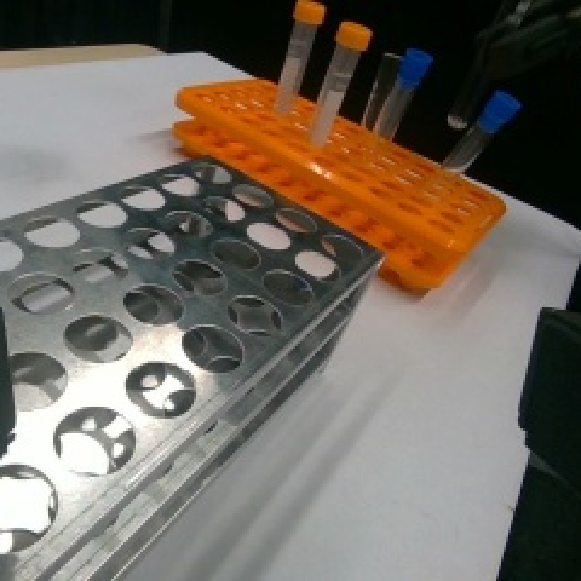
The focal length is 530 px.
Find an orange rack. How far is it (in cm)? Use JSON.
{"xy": [420, 211], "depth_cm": 34.1}
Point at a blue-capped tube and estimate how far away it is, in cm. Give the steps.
Location: (502, 107)
Edges: (452, 171), (510, 96)
Size in the image = √((510 − 452)² + (171 − 96)²) = 95 px
Physical size ≈ 5.7 cm
Distance = focal length × physical size ÷ size in the image = 530 × 5.7 ÷ 95 = 31.8 cm
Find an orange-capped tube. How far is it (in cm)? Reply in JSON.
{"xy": [294, 66], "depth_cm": 39.0}
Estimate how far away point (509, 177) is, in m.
1.121
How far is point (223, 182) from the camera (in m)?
0.241
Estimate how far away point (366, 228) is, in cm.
35.8
